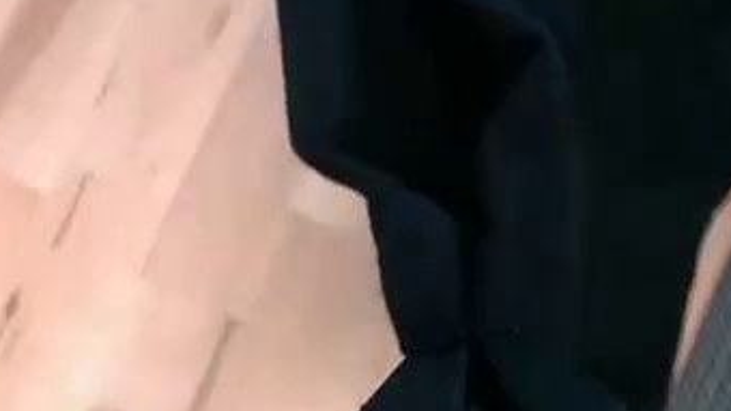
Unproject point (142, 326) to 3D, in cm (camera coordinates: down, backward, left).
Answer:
(4.6, -26.7, 8.4)

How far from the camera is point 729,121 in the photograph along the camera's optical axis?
254mm

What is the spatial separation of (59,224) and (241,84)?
0.288ft

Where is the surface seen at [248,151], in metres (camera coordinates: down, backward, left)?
(-0.020, -0.274, 0.045)

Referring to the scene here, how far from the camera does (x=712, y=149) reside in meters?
0.254

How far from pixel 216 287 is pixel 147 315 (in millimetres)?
28

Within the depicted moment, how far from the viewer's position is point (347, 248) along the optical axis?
0.268m

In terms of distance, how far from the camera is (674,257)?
0.252 meters

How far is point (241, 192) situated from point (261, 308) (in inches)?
1.78

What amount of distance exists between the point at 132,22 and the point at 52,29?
0.102 ft

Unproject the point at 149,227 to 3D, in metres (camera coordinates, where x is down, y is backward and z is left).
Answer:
(0.009, -0.271, 0.082)

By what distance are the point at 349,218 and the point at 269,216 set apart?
0.100 feet

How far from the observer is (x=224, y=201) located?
0.891ft

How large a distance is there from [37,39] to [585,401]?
0.270 metres

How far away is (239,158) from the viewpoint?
27.3 centimetres

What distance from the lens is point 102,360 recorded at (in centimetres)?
26.6

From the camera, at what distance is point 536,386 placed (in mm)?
78

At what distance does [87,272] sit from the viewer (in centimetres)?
27.0
